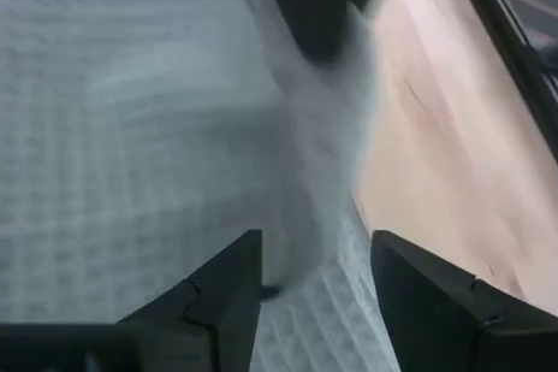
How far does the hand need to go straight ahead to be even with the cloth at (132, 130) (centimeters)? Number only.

5.2

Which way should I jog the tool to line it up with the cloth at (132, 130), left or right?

left

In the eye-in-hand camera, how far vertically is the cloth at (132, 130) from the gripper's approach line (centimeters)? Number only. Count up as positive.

1.9

